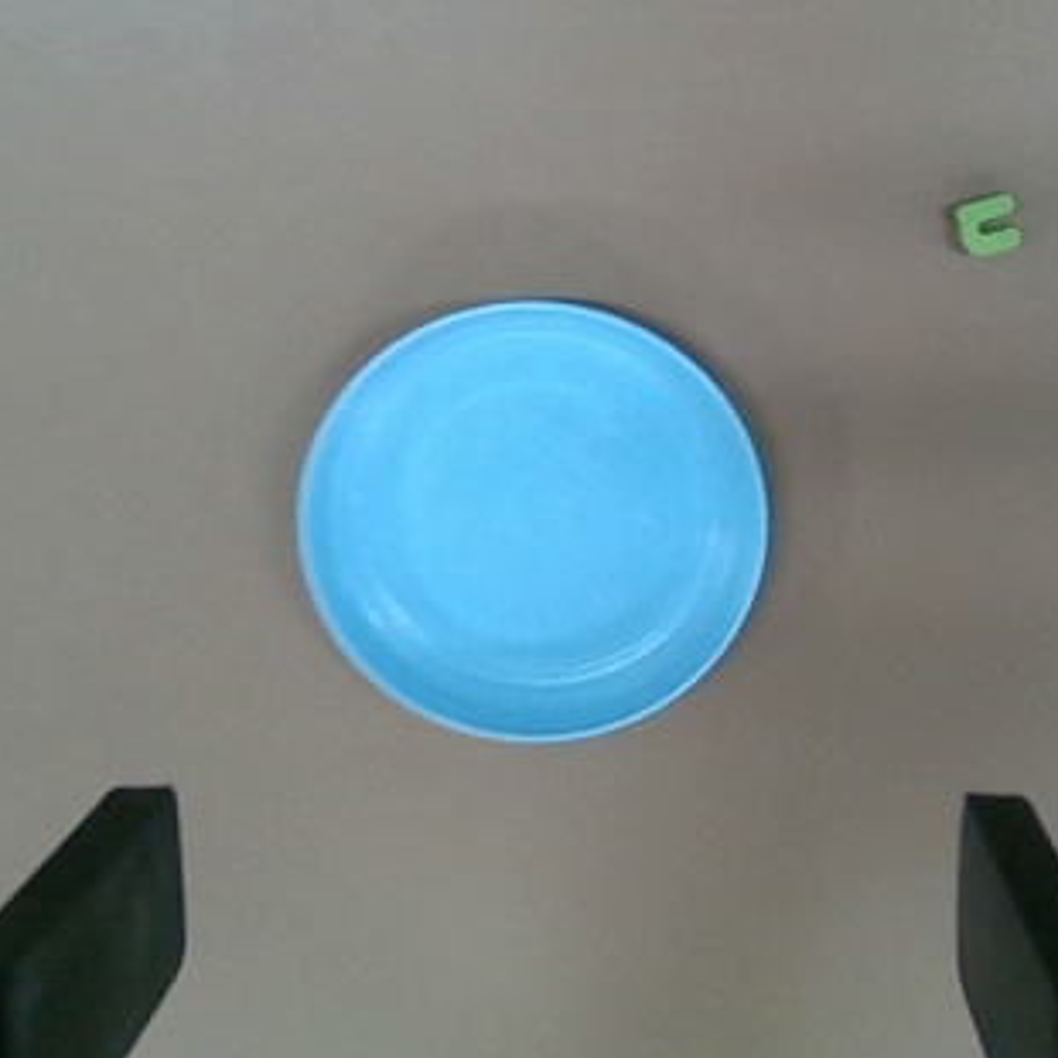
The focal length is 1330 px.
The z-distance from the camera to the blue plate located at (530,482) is 58.3 centimeters.
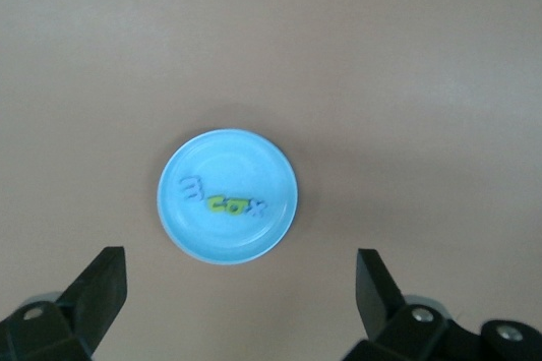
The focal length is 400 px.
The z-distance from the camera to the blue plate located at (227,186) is 58.5 centimeters.
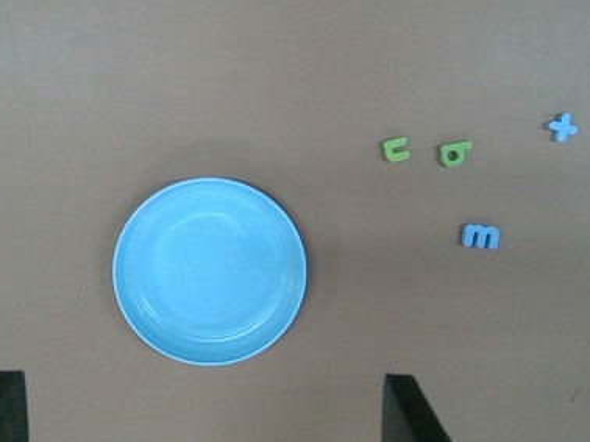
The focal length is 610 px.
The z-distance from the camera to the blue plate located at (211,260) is 64.1 centimeters.
